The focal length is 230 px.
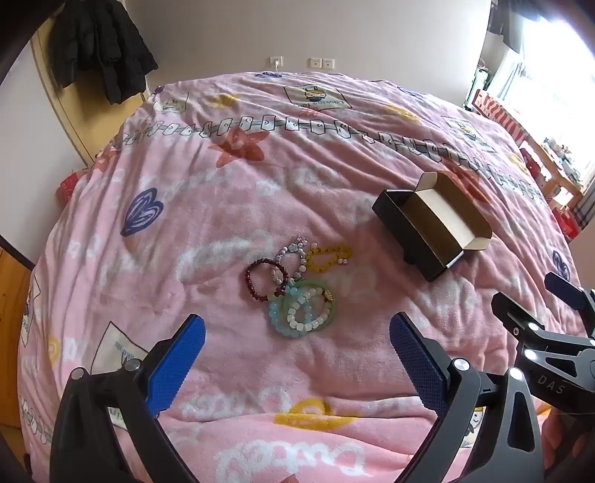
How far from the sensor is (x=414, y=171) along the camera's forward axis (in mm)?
431

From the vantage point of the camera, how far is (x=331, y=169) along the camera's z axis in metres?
0.424

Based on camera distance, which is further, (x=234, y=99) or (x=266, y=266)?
(x=234, y=99)

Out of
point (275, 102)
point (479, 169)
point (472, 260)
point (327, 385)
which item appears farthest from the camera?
point (275, 102)

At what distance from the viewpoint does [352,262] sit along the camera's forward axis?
33.9 centimetres

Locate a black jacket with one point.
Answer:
[100, 51]

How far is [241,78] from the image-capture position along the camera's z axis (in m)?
0.693

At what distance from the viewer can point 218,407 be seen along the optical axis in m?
0.242

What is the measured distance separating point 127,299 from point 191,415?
8.36 inches

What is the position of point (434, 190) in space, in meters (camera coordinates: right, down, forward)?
(0.281, -0.132, 0.390)

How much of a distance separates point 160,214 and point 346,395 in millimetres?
435

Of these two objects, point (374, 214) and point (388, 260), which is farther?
point (374, 214)

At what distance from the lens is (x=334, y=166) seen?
42.6 cm

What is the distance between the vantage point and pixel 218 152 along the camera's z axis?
1.524ft

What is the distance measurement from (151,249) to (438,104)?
1028mm

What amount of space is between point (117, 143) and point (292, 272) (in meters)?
0.775

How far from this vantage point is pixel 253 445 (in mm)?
162

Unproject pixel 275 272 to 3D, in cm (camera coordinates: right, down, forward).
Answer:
(-3.0, 2.4, 33.3)
